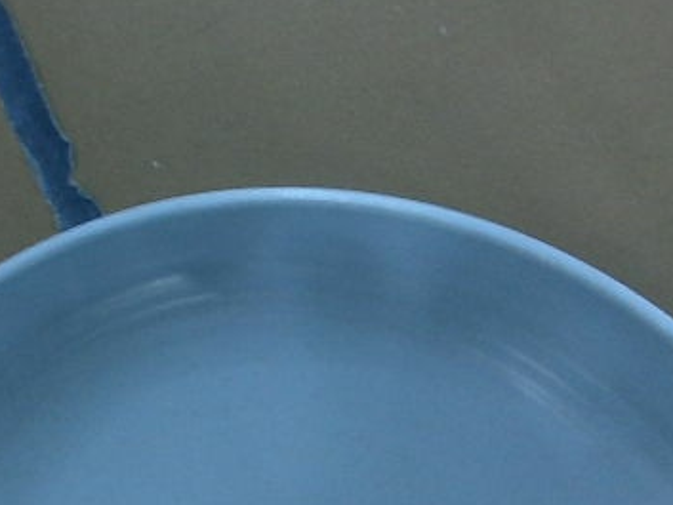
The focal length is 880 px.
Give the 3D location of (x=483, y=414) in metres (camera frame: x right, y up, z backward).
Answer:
(0.027, -0.030, -0.165)

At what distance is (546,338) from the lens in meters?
0.157

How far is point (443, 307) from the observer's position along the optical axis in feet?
0.526

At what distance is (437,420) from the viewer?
0.544ft

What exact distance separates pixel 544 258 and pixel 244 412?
0.204ft

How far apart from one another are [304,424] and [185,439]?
23mm

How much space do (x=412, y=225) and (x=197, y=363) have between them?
5.0cm

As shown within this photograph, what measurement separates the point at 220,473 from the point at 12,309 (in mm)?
50

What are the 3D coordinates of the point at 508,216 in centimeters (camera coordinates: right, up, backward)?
(3.2, 0.7, -17.3)

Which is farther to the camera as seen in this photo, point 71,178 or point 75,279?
point 71,178

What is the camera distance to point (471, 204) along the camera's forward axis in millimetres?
174

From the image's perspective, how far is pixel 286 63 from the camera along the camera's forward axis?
17.7 cm

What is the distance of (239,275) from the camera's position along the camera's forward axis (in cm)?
16.1

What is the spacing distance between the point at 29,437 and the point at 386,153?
0.291 ft

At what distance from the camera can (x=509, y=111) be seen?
175mm

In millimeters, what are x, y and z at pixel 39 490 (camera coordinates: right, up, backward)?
(-58, -47, -166)

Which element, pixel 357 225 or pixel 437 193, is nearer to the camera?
pixel 357 225

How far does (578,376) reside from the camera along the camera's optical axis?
6.27 inches

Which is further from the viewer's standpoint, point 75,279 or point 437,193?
point 437,193

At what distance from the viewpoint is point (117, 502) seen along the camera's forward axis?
166 mm
